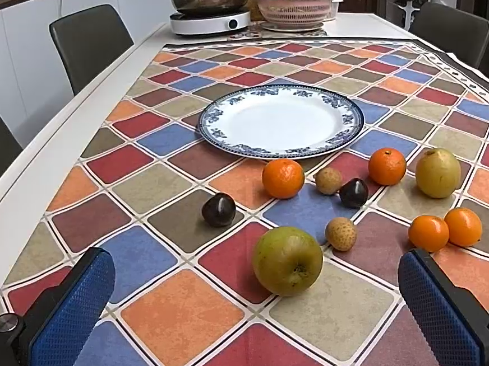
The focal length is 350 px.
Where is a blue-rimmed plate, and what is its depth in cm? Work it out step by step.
Location: (280, 121)
Edge pixels: (197, 121), (364, 121)
Size in the image = 364 - 197 = 167 px
Physical size ≈ 22.0 cm
Distance from the camera = focal length × physical size / size in the image = 350 × 22.0 / 167 = 46.1 cm
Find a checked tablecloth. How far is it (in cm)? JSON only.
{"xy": [261, 355], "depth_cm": 19.4}
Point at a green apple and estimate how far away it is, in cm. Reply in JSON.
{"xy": [287, 261], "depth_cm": 21.6}
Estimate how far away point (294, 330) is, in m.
0.21
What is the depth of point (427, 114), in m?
0.48
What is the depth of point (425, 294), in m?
0.09
